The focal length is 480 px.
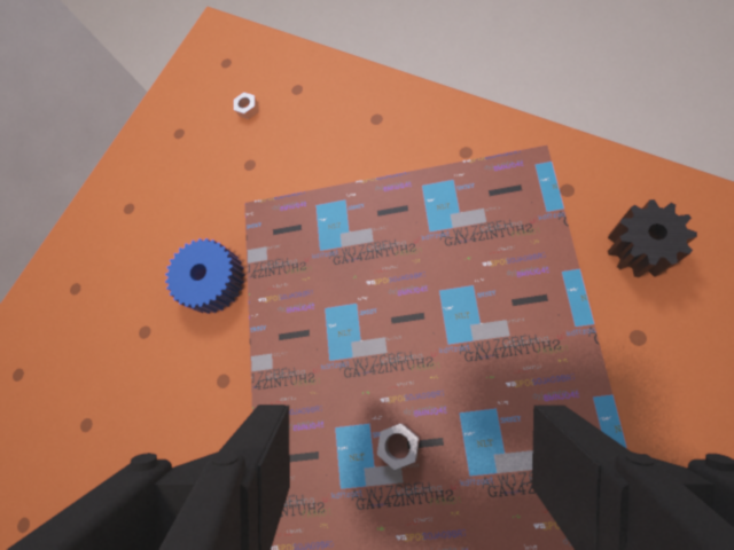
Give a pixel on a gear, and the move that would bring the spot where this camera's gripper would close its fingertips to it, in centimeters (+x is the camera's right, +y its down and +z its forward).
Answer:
(646, 249), offset (11.1, -5.8, 8.2)

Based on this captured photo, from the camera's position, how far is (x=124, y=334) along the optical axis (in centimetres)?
27.0

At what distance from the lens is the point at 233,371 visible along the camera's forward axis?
252 millimetres

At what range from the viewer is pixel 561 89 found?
1.208 meters

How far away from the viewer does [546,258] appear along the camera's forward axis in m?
0.220

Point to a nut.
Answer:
(384, 449)

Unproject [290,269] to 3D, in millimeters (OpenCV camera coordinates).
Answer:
(-38, -3, 242)

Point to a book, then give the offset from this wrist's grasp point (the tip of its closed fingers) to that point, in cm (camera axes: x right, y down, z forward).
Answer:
(422, 350), offset (1.3, -1.2, 8.8)

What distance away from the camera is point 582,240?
0.238m

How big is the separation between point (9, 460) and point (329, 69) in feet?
0.942

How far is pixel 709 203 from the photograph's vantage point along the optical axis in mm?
232

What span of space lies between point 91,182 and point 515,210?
0.851 ft

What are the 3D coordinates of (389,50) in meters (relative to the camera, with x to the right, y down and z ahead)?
(0.062, -0.626, 1.338)

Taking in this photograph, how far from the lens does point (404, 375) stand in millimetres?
217

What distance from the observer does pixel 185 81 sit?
315mm

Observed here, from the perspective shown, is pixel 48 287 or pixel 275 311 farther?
pixel 48 287

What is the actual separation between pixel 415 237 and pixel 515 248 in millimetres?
47

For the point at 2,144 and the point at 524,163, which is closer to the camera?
the point at 524,163

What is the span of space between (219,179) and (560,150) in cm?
19.4

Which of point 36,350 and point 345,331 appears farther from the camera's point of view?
point 36,350
